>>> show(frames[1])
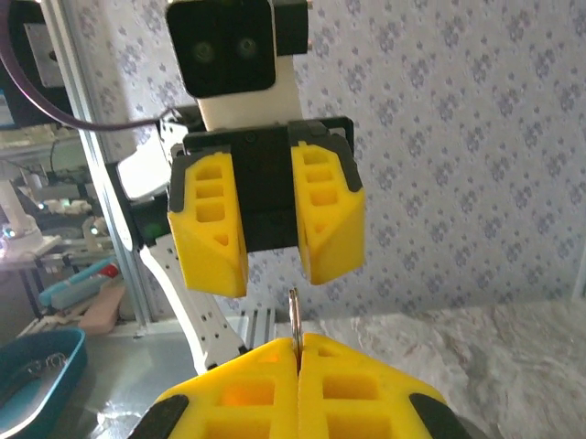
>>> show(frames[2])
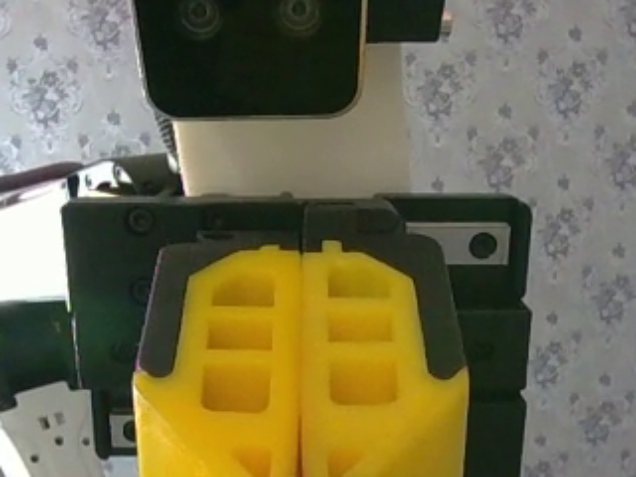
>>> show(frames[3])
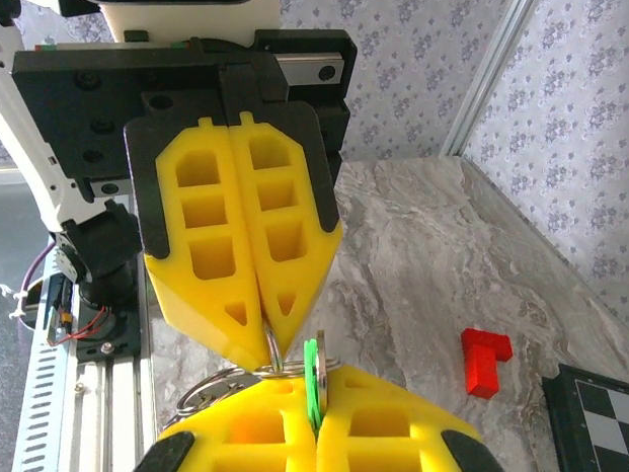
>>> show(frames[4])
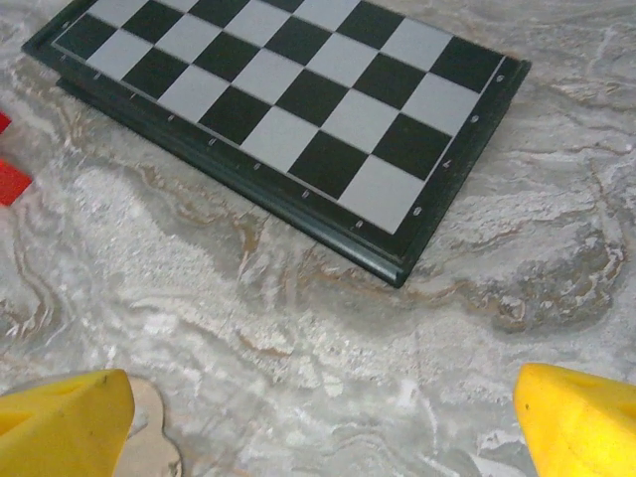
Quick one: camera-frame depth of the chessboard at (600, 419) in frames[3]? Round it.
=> ~19 inches
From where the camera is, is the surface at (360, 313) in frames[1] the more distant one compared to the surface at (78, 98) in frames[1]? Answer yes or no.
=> yes
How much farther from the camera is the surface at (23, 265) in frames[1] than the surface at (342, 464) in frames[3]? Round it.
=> 43 inches
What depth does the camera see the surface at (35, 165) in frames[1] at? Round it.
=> ~31 inches
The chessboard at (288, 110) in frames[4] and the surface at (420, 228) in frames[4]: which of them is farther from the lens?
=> the chessboard at (288, 110) in frames[4]
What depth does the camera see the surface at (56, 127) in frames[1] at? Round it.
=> ~30 inches
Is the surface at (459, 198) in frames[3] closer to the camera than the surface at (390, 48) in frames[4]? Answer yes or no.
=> no
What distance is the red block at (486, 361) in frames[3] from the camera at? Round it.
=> ~20 inches
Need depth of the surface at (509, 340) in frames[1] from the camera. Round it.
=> ~27 inches
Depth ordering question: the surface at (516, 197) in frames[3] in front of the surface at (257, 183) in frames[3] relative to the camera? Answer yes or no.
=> no
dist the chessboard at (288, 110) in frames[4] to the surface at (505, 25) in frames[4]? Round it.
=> ~9 inches
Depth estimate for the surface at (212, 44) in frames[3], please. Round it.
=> ~5 inches
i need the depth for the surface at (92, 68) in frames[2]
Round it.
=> ~27 inches
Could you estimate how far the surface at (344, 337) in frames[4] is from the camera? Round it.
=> ~10 inches
